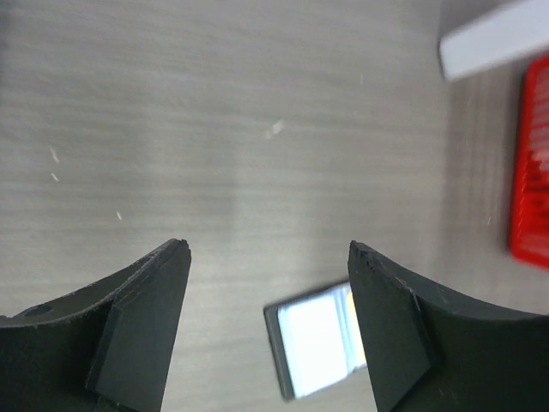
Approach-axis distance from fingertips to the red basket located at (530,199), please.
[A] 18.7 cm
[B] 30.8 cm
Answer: [A]
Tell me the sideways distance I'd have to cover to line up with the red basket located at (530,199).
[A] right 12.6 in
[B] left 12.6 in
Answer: [A]
